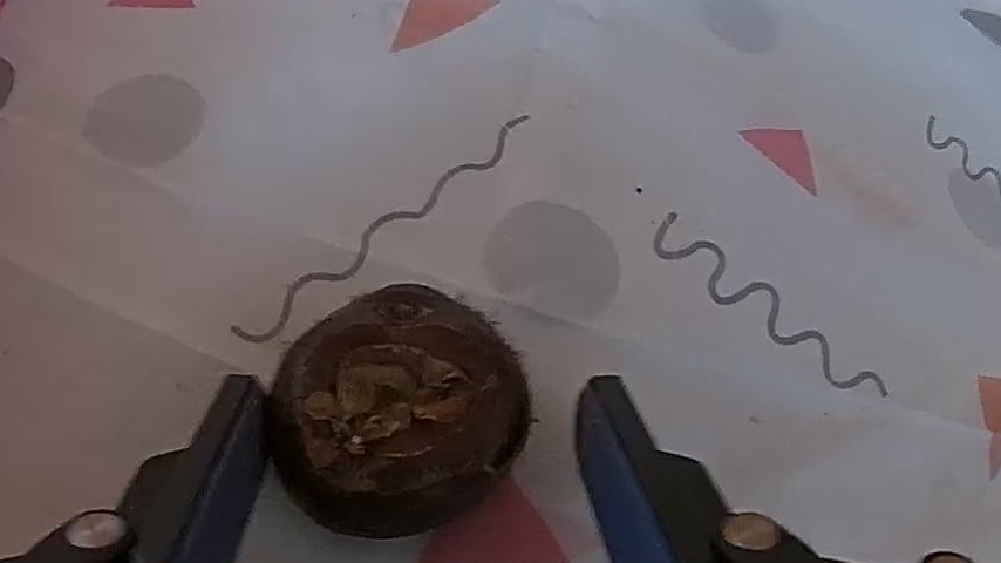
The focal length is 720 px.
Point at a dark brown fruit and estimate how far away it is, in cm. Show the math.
Position in the image: (400, 408)
Edge pixels: (286, 487), (504, 342)
Apparent size = sqrt((504 - 286)^2 + (487 - 342)^2) = 262 px
Actual size ≈ 4.3 cm
Depth = focal length * actual size / apparent size = 720 * 4.3 / 262 = 11.8 cm
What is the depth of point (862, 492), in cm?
12.4
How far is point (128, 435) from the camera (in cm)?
12.2
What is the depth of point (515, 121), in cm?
17.9
